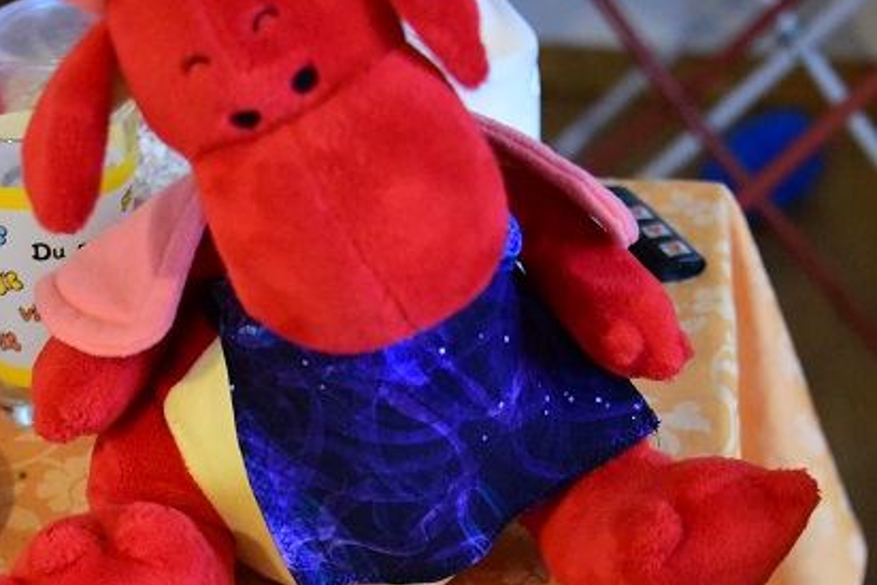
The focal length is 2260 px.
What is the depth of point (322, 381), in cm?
73.9
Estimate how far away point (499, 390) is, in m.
0.758
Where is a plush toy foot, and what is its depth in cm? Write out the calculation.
Position in the image: (673, 535)
Endpoints: (541, 549), (809, 515)
Apparent size = sqrt((809 - 541)^2 + (549 - 515)^2) = 270 px
True size ≈ 9.2 cm
Depth = focal length * true size / apparent size = 2260 * 9.2 / 270 = 77.0 cm
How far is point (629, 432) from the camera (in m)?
0.795
